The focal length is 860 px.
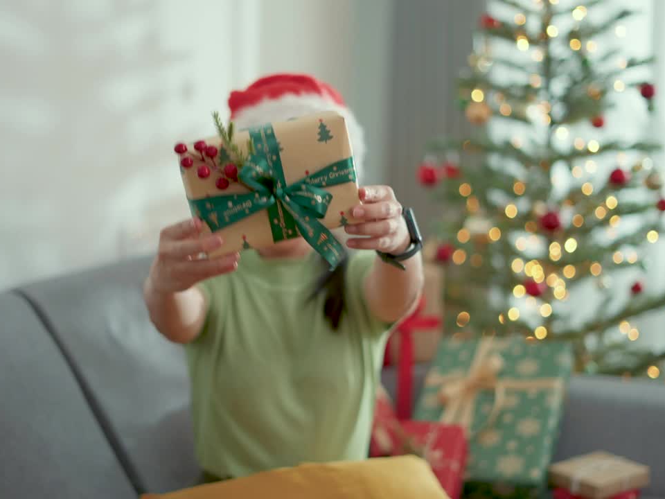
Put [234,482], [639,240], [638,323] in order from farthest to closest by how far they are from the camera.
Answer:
1. [638,323]
2. [639,240]
3. [234,482]

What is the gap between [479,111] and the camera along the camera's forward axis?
2.71 m

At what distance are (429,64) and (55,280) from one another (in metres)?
2.46

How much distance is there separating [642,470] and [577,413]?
10.9 inches

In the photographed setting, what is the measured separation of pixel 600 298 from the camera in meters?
3.34

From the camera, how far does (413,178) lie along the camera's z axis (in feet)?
12.3

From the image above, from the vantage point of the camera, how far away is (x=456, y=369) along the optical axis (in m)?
2.21

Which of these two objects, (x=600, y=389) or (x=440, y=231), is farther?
(x=440, y=231)

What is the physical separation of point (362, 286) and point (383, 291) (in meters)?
0.09

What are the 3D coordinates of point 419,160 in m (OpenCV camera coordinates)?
(0.38, -0.39, 3.76)

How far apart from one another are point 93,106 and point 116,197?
0.74 ft

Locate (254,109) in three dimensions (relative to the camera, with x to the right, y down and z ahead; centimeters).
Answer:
(-12, -22, 136)

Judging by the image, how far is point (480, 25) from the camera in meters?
2.90

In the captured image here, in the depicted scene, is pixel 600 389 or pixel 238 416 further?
pixel 600 389

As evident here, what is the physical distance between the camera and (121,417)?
57.4 inches

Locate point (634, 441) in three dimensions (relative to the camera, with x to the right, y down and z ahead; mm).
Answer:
(682, 435, 1983)

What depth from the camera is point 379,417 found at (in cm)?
187

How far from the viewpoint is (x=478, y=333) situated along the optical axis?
2863 millimetres

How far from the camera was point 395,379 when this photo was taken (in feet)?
7.74

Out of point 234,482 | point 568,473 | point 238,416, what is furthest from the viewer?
point 568,473

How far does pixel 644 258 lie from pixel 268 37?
1.51 m

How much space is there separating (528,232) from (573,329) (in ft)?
1.12

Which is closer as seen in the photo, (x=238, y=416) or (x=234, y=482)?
(x=234, y=482)
